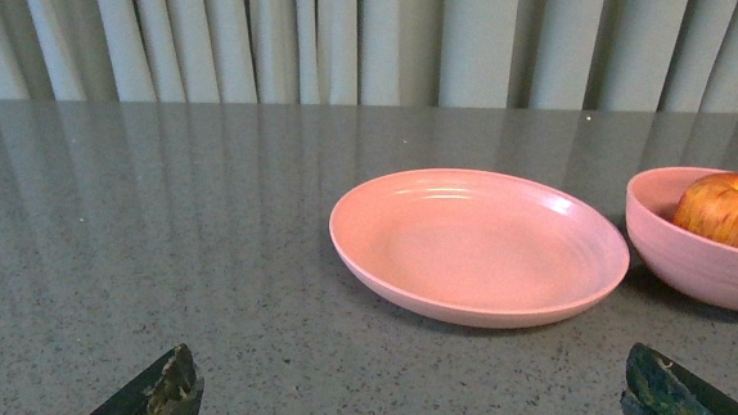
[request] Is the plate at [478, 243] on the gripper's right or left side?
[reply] right
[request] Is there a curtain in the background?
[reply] Yes, a pleated curtain hangs at the back.
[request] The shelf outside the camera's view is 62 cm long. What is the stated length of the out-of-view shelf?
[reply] 62 cm
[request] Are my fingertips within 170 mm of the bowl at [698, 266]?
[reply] no
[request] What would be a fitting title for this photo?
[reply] Pink Tableware on a Speckled Grey Surface.
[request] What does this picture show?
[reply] A shallow pink dish sits on a speckled grey surface beside a pink bowl holding a red and yellow fruit, with a pale pleated curtain behind.
